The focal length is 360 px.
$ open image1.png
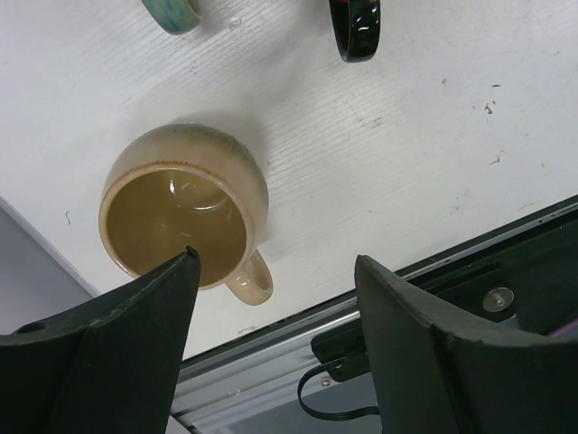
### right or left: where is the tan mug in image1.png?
Left

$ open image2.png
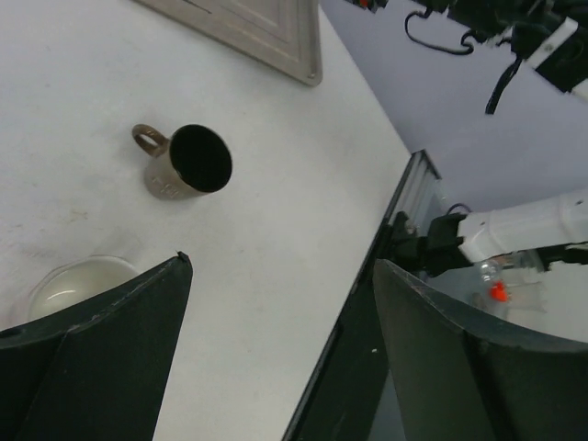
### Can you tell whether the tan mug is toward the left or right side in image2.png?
Left

